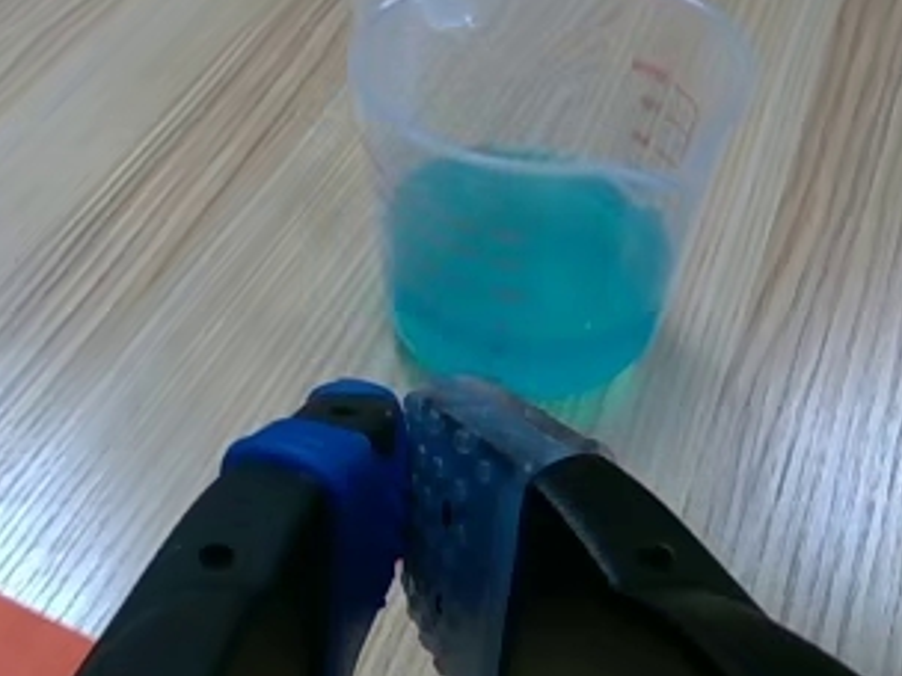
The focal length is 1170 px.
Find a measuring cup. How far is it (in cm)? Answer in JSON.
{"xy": [547, 105], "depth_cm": 32.9}
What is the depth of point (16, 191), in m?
0.377
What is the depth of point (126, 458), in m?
0.307
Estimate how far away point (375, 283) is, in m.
0.353
